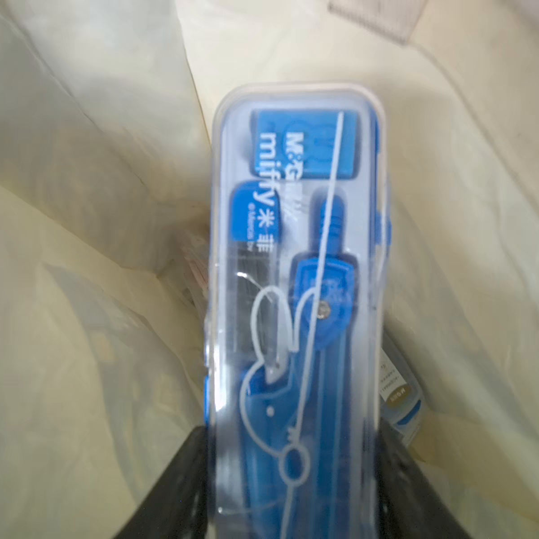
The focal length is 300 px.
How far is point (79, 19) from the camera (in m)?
0.138
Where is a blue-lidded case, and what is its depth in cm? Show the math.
Location: (301, 195)
Opposite edges: (209, 308), (381, 314)
Span in the image = √((381 - 209)² + (314 - 308)²) = 172 px
Physical span ≈ 4.6 cm
Distance from the camera = focal length · physical span / span in the image = 300 · 4.6 / 172 = 8.0 cm
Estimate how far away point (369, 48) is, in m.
0.124
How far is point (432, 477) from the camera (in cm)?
26.7
